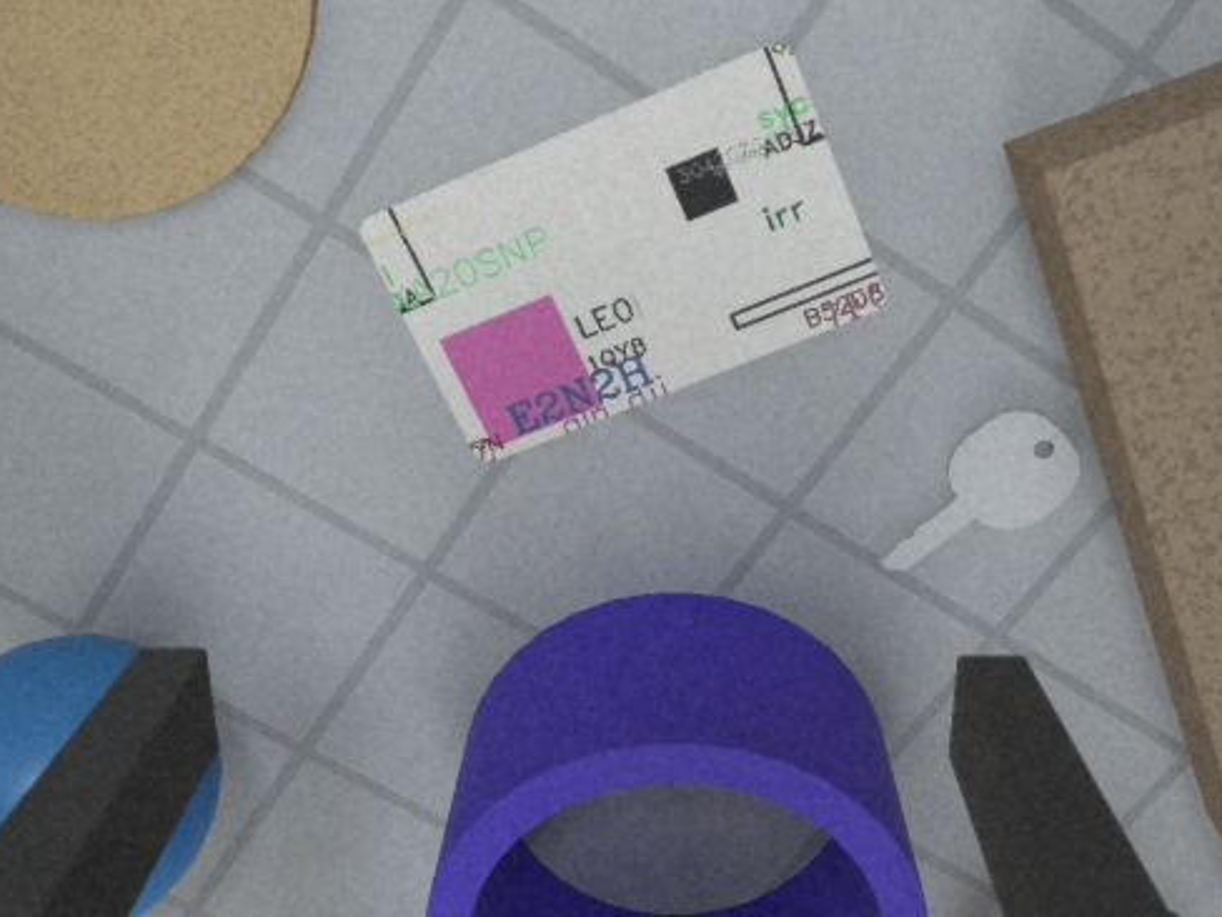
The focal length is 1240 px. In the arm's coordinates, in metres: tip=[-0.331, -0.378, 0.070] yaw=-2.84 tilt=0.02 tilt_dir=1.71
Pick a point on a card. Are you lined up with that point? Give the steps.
Card: at (629, 256)
Going straight down, the gripper lands at: (609, 442)
Gap right in the image ≈ 0.005 m
Gap up in the image ≈ 0.038 m
Image right, in the arm's axes = (cos(yaw), sin(yaw)) = (cos(-2.84), sin(-2.84)) = (-0.955, -0.297)
Image up, in the arm's axes = (-sin(yaw), cos(yaw)) = (0.297, -0.955)
Move = gap right × image right + gap up × image up = 0.005 × (-0.955, -0.297) + 0.038 × (0.297, -0.955) = (0.007, -0.038) m
New position = tip + move = (-0.331, -0.378) + (0.007, -0.038) = (-0.324, -0.416) m
Length of the move = √(0.007² + (-0.038)²) = 0.039 m
Lined up (within 0.02 m)? 0.039 ≥ 0.02, so no
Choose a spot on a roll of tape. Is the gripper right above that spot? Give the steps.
Roll of tape: at (674, 725)
Going straight down, the gripper lands at: (609, 442)
Gap right in the image ≈ 0.013 m
Gap up in the image ≈ -0.033 m
Image right, in the arm's axes = (cos(yaw), sin(yaw)) = (cos(-2.84), sin(-2.84)) = (-0.955, -0.297)
Image up, in the arm's axes = (-sin(yaw), cos(yaw)) = (0.297, -0.955)
Move = gap right × image right + gap up × image up = 0.013 × (-0.955, -0.297) + (-0.033) × (0.297, -0.955) = (-0.022, 0.028) m
New position = tip + move = (-0.331, -0.378) + (-0.022, 0.028) = (-0.353, -0.350) m
Length of the move = √((-0.022)² + 0.028²) = 0.036 m
Lined up (within 0.02 m)? 0.036 ≥ 0.02, so no
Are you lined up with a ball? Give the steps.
Ball: at (8, 750)
Going straight down, the gripper lands at: (609, 442)
Gap right in the image ≈ -0.103 m
Gap up in the image ≈ -0.037 m
Image right, in the arm's axes = (cos(yaw), sin(yaw)) = (cos(-2.84), sin(-2.84)) = (-0.955, -0.297)
Image up, in the arm's axes = (-sin(yaw), cos(yaw)) = (0.297, -0.955)
Move = gap right × image right + gap up × image up = -0.103 × (-0.955, -0.297) + (-0.037) × (0.297, -0.955) = (0.087, 0.066) m
New position = tip + move = (-0.331, -0.378) + (0.087, 0.066) = (-0.244, -0.312) m
Length of the move = √(0.087² + 0.066²) = 0.109 m
Lined up (within 0.02 m)? 0.109 ≥ 0.02, so no
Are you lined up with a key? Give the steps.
Key: at (995, 479)
Going straight down, the gripper lands at: (609, 442)
Gap right in the image ≈ 0.076 m
Gap up in the image ≈ -0.006 m
Image right, in the arm's axes = (cos(yaw), sin(yaw)) = (cos(-2.84), sin(-2.84)) = (-0.955, -0.297)
Image up, in the arm's axes = (-sin(yaw), cos(yaw)) = (0.297, -0.955)
Move = gap right × image right + gap up × image up = 0.076 × (-0.955, -0.297) + (-0.006) × (0.297, -0.955) = (-0.074, -0.017) m
New position = tip + move = (-0.331, -0.378) + (-0.074, -0.017) = (-0.405, -0.395) m
Length of the move = √((-0.074)² + (-0.017)²) = 0.076 m
Lined up (within 0.02 m)? 0.076 ≥ 0.02, so no
